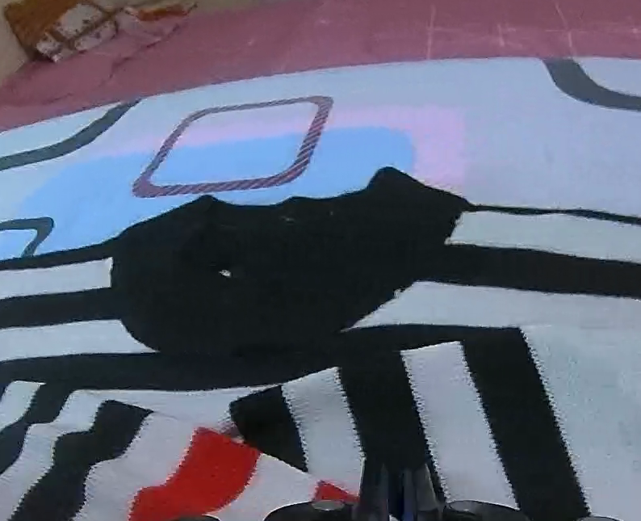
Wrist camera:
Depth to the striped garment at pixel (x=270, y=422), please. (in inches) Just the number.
6.8
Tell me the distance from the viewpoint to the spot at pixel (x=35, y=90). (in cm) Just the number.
149.7
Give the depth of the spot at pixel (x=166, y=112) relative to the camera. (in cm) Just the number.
41.3
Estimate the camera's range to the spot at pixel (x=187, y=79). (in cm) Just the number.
139.1
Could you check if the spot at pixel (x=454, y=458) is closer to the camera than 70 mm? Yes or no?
no
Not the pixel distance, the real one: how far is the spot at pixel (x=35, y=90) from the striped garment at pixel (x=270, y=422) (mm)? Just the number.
1629
